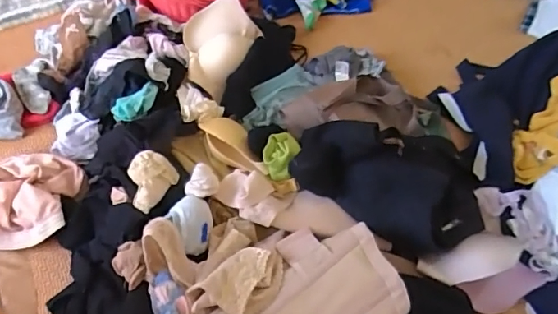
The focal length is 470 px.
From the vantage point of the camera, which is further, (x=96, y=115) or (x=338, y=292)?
(x=96, y=115)

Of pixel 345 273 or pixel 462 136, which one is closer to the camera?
pixel 345 273

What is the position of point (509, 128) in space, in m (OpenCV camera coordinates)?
(0.432, -0.053, 0.874)

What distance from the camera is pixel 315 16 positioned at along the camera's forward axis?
1.086 meters

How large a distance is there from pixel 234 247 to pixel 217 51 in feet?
1.382

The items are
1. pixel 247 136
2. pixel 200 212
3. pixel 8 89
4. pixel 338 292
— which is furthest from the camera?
pixel 8 89

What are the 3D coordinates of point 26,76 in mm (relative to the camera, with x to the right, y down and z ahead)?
(-491, -157, 910)

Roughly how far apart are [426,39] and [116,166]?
75.9cm

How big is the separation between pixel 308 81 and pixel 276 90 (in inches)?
2.62

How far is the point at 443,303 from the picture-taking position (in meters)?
0.641

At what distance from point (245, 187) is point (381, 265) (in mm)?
234

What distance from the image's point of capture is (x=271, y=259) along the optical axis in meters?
0.634

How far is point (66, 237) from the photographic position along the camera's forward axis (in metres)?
0.740

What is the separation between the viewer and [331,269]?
0.616 metres

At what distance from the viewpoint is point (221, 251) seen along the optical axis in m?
0.656

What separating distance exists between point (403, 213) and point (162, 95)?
0.454m

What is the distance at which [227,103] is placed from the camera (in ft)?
2.910

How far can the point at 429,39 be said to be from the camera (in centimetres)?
110.2

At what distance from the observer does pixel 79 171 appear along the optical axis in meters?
0.795

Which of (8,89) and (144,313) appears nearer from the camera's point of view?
(144,313)

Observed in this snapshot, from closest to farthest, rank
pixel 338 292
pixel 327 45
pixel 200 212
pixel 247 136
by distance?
pixel 338 292 < pixel 200 212 < pixel 247 136 < pixel 327 45

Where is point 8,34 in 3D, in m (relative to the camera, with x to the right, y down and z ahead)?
(-0.600, -0.272, 1.037)

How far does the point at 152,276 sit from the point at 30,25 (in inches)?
27.78
